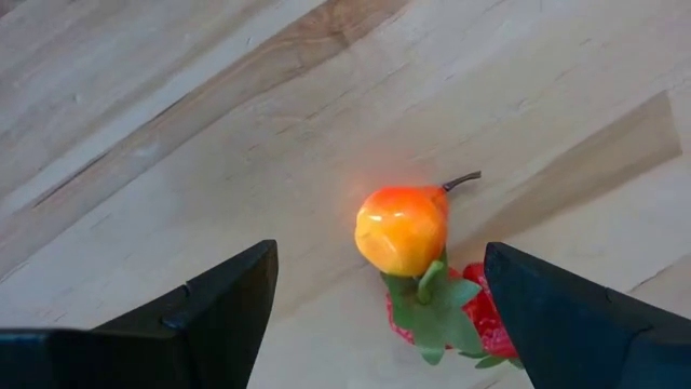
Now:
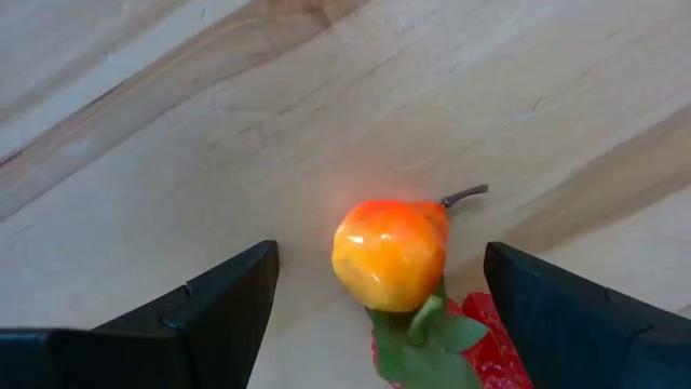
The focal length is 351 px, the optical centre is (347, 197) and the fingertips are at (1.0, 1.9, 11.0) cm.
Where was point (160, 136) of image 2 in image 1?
[213, 139]
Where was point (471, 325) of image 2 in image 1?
[468, 285]
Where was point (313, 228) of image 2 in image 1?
[338, 212]
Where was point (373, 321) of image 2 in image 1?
[387, 284]
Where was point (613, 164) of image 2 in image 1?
[587, 152]
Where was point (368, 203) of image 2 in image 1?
[383, 190]
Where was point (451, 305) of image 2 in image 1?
[452, 272]
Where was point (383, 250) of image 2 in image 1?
[396, 227]
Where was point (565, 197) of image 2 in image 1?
[547, 180]
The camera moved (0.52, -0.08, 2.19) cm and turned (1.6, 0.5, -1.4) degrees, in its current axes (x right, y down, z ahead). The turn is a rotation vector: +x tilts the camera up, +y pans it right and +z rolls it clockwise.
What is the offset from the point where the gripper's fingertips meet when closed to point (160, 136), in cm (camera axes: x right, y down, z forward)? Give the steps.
In image 1: (213, 139)
Lens distortion: small
With the camera's turn undone = (213, 139) rotated by (-1.6, -0.5, 1.4) degrees = (211, 146)
Shift in x = 211 − 160 = 51 px
Pixels from centre = 211 − 347 = -136 px
Depth = (focal length × move right − pixels from centre × move ahead) ÷ shift = (351 × 0.52 − (-136) × 2.19) ÷ 51 = (182.52 − (-297.84)) ÷ 51 = 480.36 ÷ 51 = 9.4 cm
Right of the camera = (x − centre x) × depth ÷ focal length = (160 − 347) × 9.4 ÷ 351 = -5.0 cm
Down from the camera = (y − centre y) × depth ÷ focal length = (136 − 197) × 9.4 ÷ 351 = -1.6 cm
Offset = (right, down, depth) − fingertips = (-5.0, -1.6, 9.4) − (1.0, 1.9, 11.0) = (-6.0, -3.5, -1.6) cm
Is that point where the fingertips would close? no
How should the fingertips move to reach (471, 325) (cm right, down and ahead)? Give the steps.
In image 1: (468, 285)
Lens distortion: small
With the camera's turn undone = (468, 285) rotated by (-1.6, -0.5, 1.4) degrees = (463, 298)
Shift in y = 298 − 325 = -27 px
Pixels from centre = 298 − 197 = 101 px
Depth = (focal length × move down − pixels from centre × move ahead) ÷ shift = (351 × (-0.08) − 101 × 2.19) ÷ (-27) = (-28.08 − 221.19) ÷ (-27) = -249.27 ÷ (-27) = 9.2 cm
Right of the camera = (x − centre x) × depth ÷ focal length = (471 − 347) × 9.2 ÷ 351 = 3.3 cm
Down from the camera = (y − centre y) × depth ÷ focal length = (325 − 197) × 9.2 ÷ 351 = 3.4 cm
Offset = (right, down, depth) − fingertips = (3.3, 3.4, 9.2) − (1.0, 1.9, 11.0) = (2.3, 1.5, -1.8) cm
Is that point where the fingertips would close? maybe
